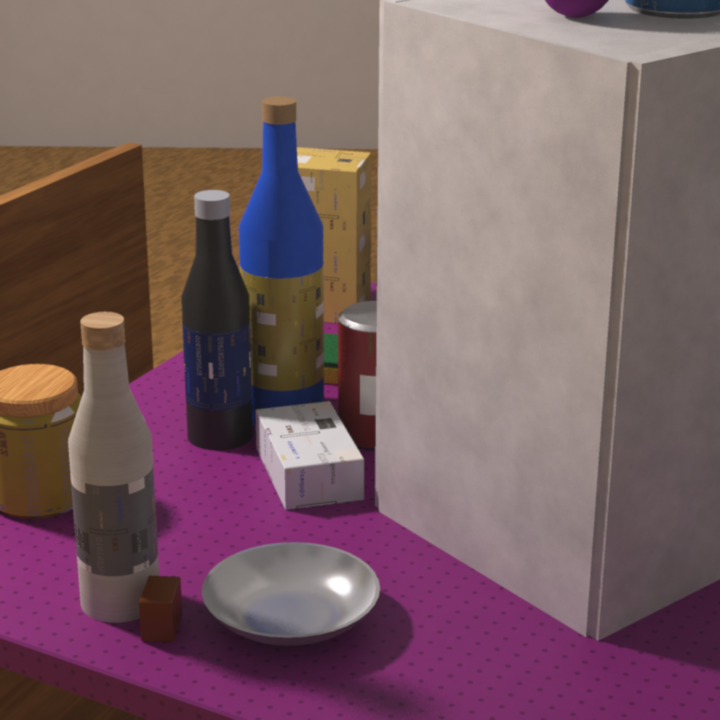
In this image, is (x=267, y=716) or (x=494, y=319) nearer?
(x=267, y=716)

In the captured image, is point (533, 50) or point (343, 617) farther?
point (343, 617)

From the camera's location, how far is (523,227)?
1.129 m

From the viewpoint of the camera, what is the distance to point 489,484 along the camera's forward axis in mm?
1232

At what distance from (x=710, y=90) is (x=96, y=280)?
1018 millimetres

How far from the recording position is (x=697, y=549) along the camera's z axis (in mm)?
1229

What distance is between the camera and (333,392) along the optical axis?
5.160 feet

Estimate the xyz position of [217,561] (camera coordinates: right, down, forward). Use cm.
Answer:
(-11.3, 16.0, 128.3)

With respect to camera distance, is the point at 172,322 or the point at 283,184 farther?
the point at 172,322

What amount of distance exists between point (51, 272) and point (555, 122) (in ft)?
2.961

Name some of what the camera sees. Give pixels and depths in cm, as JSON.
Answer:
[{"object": "bowl", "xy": [291, 592], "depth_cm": 123.5}]

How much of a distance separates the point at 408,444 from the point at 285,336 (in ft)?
0.691

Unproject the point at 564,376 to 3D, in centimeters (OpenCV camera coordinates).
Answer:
(14.4, 1.1, 113.5)

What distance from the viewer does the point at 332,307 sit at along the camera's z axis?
172.5 centimetres

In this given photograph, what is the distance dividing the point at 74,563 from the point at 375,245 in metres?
2.743

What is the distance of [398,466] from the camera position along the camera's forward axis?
4.331 ft

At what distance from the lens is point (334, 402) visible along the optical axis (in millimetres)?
1552

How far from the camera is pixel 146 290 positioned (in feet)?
6.618
